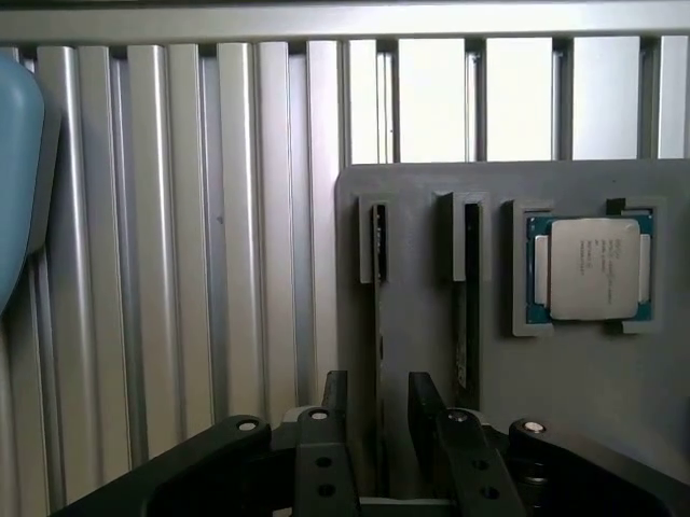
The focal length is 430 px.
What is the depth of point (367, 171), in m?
0.189
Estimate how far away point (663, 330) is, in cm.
19.1
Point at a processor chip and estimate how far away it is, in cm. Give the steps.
Pixel: (595, 252)
Edge pixels: (594, 219), (594, 319)
Apparent size = 319 - 219 = 100 px
Physical size ≈ 4.2 cm
Depth = focal length × physical size / apparent size = 430 × 4.2 / 100 = 18.1 cm
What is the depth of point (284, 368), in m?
0.200
